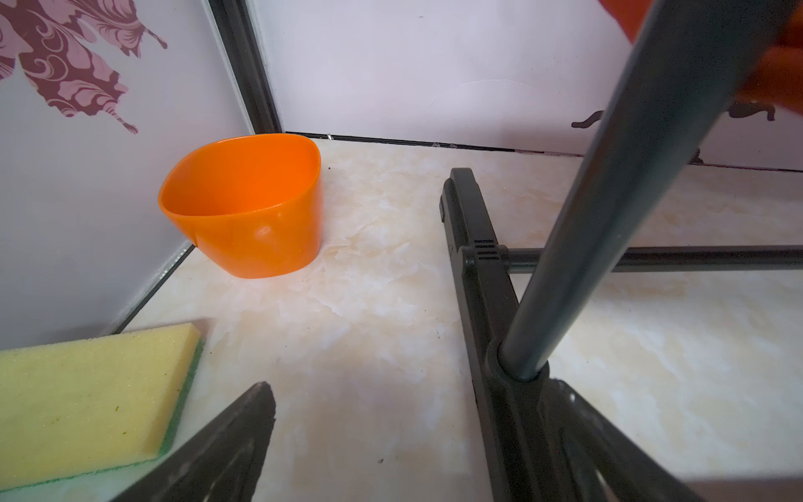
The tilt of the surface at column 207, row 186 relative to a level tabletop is 79°.
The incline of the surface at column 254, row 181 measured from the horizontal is 77°.
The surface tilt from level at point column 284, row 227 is 83°.
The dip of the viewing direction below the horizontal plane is 46°.
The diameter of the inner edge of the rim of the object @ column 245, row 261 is 4.3 inches.
